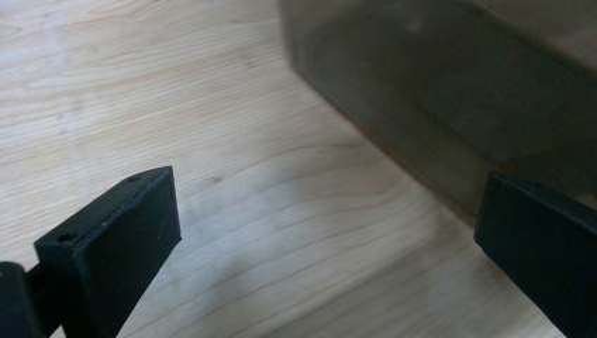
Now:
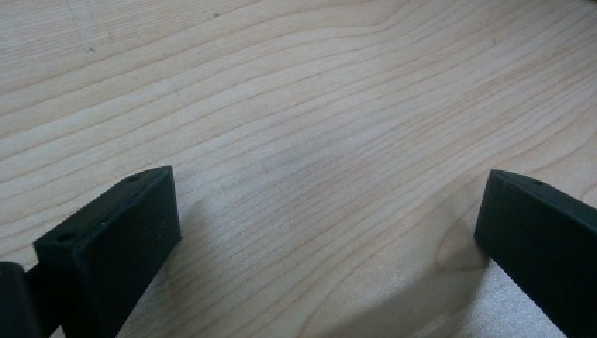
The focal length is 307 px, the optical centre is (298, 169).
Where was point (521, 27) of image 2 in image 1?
hidden
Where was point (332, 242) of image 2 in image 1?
out of view
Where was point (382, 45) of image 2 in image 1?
[388, 220]
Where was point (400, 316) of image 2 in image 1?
out of view
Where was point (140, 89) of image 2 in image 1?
hidden
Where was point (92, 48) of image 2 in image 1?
hidden
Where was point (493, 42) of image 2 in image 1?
hidden
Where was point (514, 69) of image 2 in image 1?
hidden
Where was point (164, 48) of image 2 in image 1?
hidden
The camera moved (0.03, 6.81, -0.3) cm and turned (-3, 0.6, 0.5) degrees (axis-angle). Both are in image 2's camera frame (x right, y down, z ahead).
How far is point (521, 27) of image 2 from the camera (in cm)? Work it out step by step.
Match in image 1: hidden, so can't triangulate
Depth ≈ 13.8 cm
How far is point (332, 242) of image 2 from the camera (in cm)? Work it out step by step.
Match in image 1: out of view, so can't triangulate
Depth ≈ 9.7 cm
